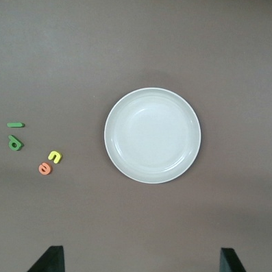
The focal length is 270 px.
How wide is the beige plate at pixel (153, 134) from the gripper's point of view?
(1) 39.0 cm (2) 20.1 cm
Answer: (2)
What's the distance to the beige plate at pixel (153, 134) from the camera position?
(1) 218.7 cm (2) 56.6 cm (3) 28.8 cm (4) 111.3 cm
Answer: (2)
